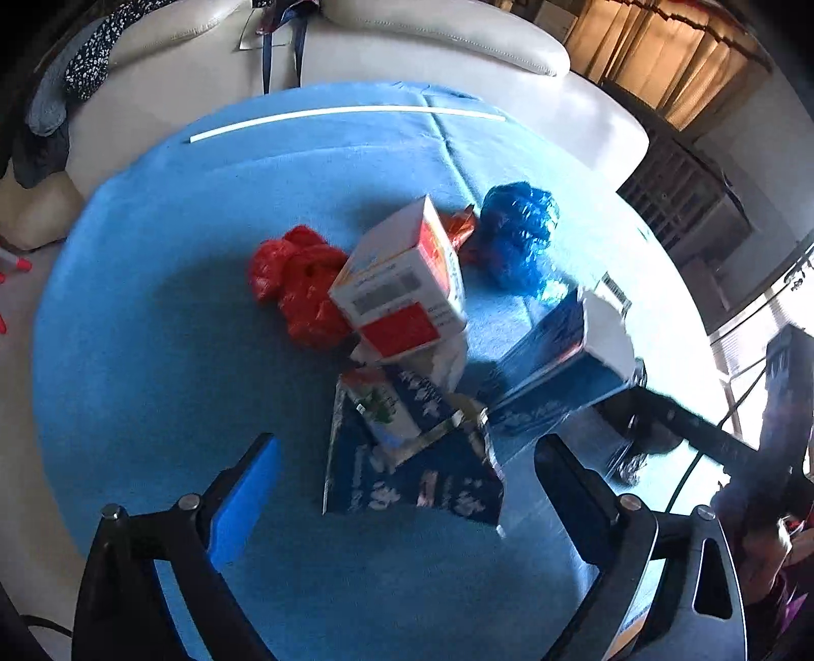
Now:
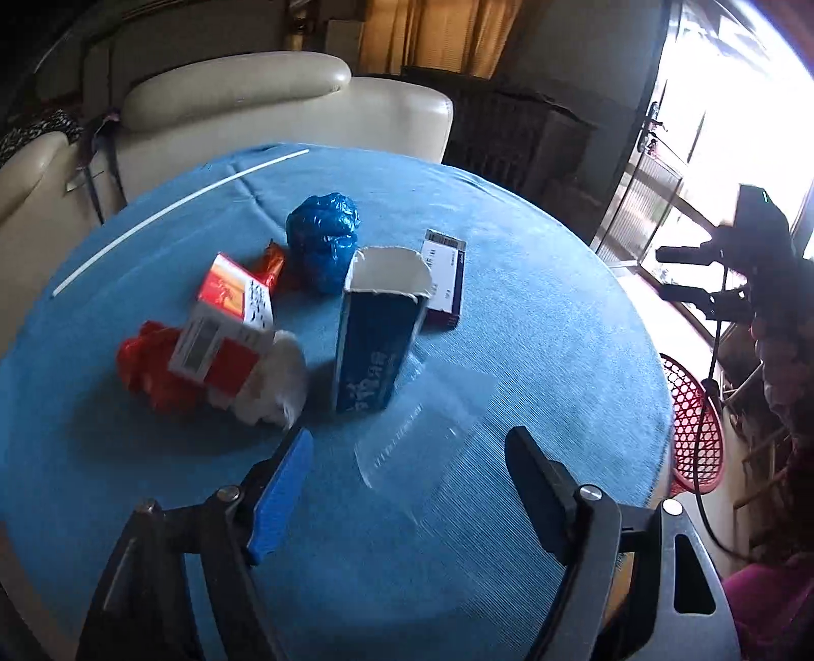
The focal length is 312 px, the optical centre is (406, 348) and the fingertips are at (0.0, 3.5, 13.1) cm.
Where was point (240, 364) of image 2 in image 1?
[413, 334]
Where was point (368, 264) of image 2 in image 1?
[592, 317]
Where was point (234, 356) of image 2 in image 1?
[413, 324]
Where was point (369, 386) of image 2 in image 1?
[521, 419]
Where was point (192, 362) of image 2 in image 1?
[361, 304]
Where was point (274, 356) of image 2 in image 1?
[453, 344]
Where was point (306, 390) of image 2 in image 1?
[456, 384]
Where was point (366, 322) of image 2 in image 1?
[574, 377]
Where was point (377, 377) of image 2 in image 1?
[534, 416]
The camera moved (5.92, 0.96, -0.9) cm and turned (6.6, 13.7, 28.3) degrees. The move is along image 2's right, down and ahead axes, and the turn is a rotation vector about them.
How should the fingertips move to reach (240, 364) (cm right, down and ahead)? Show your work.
In image 1: (413, 334)
Lens distortion: too large to triangulate
Depth by eye ≈ 14.3 cm
Right of the camera ≈ -8.4 cm
Down from the camera ≈ 0.8 cm
Offset = (right, down, depth) - fingertips = (-8.4, 0.8, 14.3) - (0.0, 3.5, 13.1) = (-8.4, -2.7, 1.2) cm
Would the fingertips close on that exact spot? no
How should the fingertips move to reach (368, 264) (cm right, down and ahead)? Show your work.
In image 1: (592, 317)
Lens distortion: too large to triangulate
Depth by eye ≈ 14.1 cm
Right of the camera = (x - centre x) * depth / focal length = (368 - 406) * 14.1 / 312 = -1.7 cm
Down from the camera = (y - centre y) * depth / focal length = (264 - 348) * 14.1 / 312 = -3.8 cm
Offset = (right, down, depth) - fingertips = (-1.7, -3.8, 14.1) - (0.0, 3.5, 13.1) = (-1.7, -7.3, 1.0) cm
Would the fingertips close on that exact spot? no
